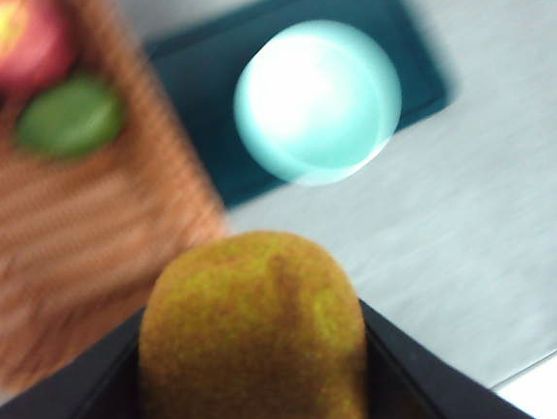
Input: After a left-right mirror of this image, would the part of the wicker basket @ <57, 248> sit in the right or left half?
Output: right
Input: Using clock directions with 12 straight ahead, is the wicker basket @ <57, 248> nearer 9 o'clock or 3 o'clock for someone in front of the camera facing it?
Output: 3 o'clock
